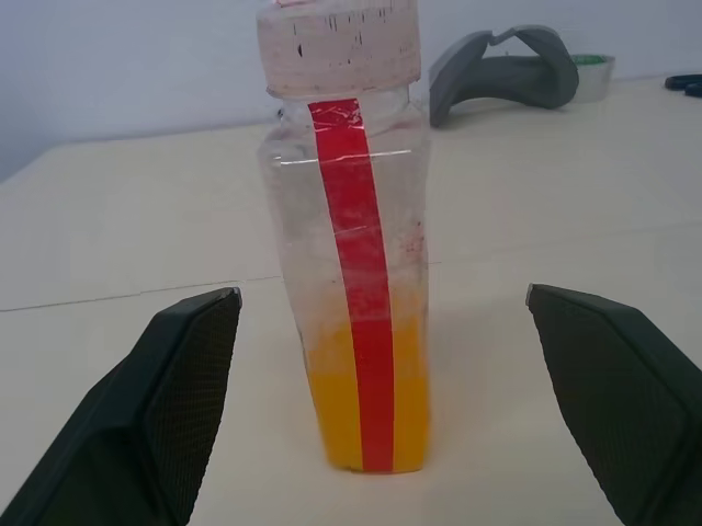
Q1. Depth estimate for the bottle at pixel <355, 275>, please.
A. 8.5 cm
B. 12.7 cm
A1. B. 12.7 cm

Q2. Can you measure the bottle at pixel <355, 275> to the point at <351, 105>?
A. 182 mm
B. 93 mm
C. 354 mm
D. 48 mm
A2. D. 48 mm

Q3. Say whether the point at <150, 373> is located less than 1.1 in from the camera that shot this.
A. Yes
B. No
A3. B. No

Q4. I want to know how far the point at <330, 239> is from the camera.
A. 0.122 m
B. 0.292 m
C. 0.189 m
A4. A. 0.122 m

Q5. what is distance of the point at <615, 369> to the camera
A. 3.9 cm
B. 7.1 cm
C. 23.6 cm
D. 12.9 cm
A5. B. 7.1 cm

